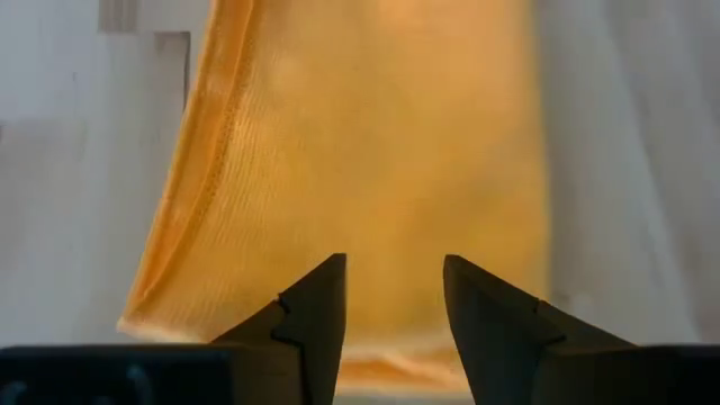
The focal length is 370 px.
Find out if the spot at pixel (x=369, y=261) is farther than 10 in from the camera
(A) Yes
(B) No
B
Find out if the spot at pixel (x=424, y=330) is farther than 12 in from the camera
(A) Yes
(B) No
B
Find out if the spot at pixel (x=491, y=300) is farther than 4.6 in from the camera
(A) No
(B) Yes
A
Find out if the spot at pixel (x=0, y=298) is farther than 4 in from the camera
(A) Yes
(B) No
A
Find out if the spot at pixel (x=41, y=106) is farther than 10 in from the camera
(A) No
(B) Yes
A
Find out if the spot at pixel (x=417, y=288) is farther than 3 in from the camera
(A) No
(B) Yes
B
What distance is the spot at pixel (x=158, y=159) from the camera at?
(A) 3.8 in
(B) 17.2 in
(C) 6.3 in
(D) 10.4 in
C
